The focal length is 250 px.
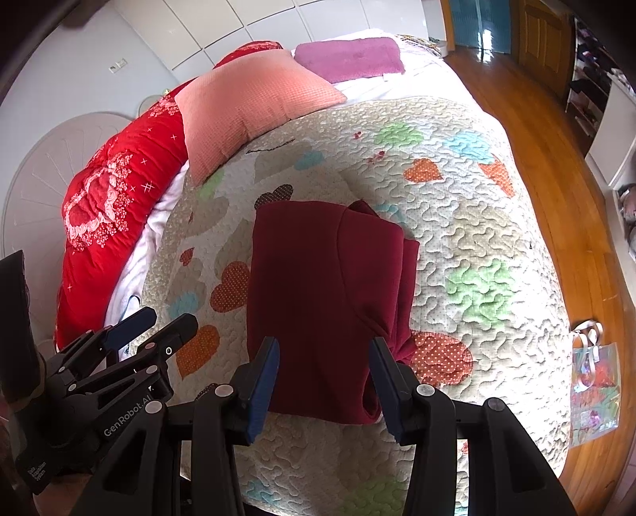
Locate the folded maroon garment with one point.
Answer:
[318,286]

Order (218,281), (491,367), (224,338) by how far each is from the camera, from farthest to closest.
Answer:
(218,281), (224,338), (491,367)

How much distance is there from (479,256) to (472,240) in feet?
0.082

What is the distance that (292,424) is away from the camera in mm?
272

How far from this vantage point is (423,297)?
27.6cm

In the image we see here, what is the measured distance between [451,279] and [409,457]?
0.222 metres

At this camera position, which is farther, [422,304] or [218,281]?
[218,281]

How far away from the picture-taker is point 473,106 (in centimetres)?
37.1

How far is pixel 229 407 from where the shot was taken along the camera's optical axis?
70 millimetres

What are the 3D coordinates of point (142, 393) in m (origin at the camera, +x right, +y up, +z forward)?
(-0.074, -0.047, 0.074)

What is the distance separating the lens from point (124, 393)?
0.067 meters

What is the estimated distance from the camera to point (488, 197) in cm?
28.5

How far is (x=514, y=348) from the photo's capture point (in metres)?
0.214

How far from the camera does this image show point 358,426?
0.248 metres

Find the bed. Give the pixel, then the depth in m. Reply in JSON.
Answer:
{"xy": [457, 222], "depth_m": 0.290}

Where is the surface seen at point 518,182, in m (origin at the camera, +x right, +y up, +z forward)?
(0.342, 0.170, 0.292)

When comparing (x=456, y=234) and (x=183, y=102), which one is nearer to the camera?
(x=456, y=234)

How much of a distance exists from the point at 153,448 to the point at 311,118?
59.9 cm

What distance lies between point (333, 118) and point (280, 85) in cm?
14.5
